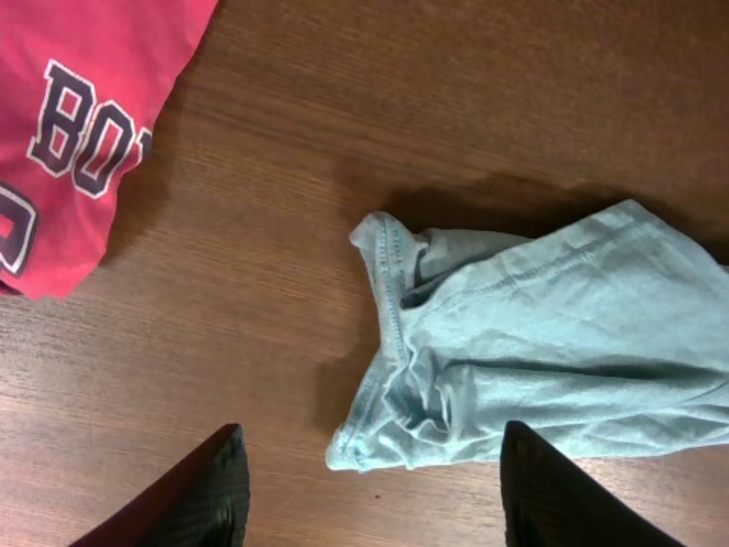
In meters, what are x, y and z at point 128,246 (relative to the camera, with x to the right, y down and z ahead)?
(-0.122, -0.014, 0.257)

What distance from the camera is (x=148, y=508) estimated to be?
6.4 centimetres

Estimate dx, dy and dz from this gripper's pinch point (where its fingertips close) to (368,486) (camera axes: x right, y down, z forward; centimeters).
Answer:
(0.1, 10.1, 21.6)

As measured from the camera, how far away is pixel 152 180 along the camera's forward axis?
0.814ft

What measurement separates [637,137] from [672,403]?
153mm

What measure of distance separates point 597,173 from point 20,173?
0.896 feet

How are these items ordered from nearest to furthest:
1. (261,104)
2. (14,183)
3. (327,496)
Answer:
(14,183), (261,104), (327,496)

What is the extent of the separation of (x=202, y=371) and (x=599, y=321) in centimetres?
22.1

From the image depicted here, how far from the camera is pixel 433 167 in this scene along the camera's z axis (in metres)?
0.255

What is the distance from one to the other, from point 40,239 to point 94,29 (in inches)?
3.50

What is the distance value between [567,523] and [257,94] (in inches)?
8.93

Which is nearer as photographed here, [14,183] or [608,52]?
[14,183]

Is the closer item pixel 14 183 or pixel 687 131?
pixel 14 183

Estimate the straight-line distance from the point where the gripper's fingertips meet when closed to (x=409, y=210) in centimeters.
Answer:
18.0

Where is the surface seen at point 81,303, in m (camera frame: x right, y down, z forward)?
(-0.150, 0.016, 0.265)

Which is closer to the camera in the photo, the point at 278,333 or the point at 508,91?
the point at 508,91

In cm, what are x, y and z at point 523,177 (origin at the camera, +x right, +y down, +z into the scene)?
(8.4, -5.1, 26.0)

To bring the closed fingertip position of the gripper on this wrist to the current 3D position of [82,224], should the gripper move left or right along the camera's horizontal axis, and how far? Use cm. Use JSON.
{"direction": "left", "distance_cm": 12.6}

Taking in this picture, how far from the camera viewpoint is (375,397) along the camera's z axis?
0.278 m

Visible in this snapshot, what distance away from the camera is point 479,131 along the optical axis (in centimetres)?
25.1

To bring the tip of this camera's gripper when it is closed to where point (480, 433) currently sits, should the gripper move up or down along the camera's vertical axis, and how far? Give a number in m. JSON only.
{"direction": "down", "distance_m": 0.057}

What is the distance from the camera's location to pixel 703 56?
24.8cm

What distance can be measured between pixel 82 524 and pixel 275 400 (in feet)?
0.483

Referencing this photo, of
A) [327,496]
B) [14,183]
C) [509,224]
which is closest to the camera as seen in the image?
[14,183]

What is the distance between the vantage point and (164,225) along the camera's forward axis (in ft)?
0.837

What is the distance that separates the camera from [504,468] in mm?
93

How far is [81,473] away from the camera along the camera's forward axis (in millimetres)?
294
